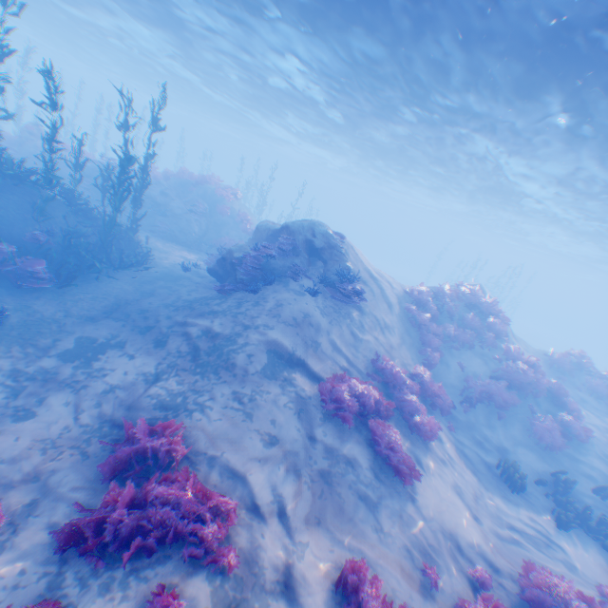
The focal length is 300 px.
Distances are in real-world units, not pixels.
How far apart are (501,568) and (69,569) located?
28.5ft

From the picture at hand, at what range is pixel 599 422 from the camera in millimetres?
14836

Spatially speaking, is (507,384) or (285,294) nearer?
(285,294)

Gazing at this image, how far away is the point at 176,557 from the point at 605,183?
86.4ft

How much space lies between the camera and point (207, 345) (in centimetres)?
920

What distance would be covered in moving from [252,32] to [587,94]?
53.6 ft

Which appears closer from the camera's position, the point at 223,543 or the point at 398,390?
the point at 223,543

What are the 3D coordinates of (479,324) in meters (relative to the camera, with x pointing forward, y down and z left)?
(15.70, 1.06, -9.05)

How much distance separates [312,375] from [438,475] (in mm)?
4602

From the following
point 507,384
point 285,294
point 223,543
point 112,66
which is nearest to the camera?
point 223,543

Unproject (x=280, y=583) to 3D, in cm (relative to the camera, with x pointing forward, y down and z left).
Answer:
(471, 433, 36)

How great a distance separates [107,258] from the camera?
41.1 feet

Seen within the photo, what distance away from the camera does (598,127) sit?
13.1 metres

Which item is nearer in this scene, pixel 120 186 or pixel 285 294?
pixel 285 294

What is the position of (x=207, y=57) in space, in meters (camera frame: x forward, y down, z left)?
(23.69, -19.21, 7.51)

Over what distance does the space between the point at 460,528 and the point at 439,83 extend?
701 inches

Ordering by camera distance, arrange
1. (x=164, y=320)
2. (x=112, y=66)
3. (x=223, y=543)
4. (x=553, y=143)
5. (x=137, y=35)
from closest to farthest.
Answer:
1. (x=223, y=543)
2. (x=164, y=320)
3. (x=553, y=143)
4. (x=137, y=35)
5. (x=112, y=66)

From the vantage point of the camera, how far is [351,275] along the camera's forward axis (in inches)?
460

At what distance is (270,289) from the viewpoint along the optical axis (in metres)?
11.5

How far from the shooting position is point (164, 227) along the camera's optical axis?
62.3 feet

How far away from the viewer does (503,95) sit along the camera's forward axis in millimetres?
13508

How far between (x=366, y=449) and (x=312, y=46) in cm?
1900

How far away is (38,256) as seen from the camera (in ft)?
35.6
